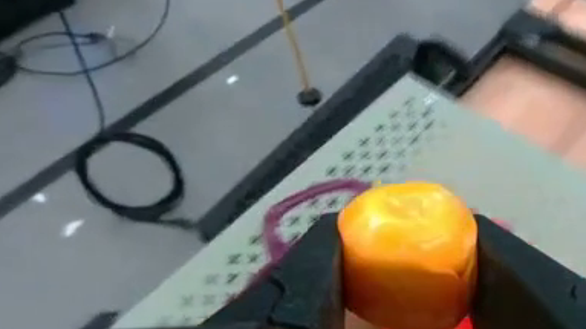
is the small orange fruit at (406, 247) nearer to camera compared to pixel (468, 23)
(yes/no) yes
Find the distance between pixel (397, 280) and the camera. Use centimetres. 8.4 centimetres
please estimate depth for pixel (289, 46)
Use centimetres. 186.7 centimetres
Can you tell how far pixel (571, 42) is from the camera (centimetres)? 54.8 centimetres
Compute the norm of the vector from the small orange fruit at (406, 247) to pixel (299, 17). Use centimetres. 198.0 centimetres
What distance is pixel (46, 286) from the camera at (centimetres)? 140.2 centimetres
Estimate depth: pixel (299, 17). Use centimetres. 197.0 centimetres
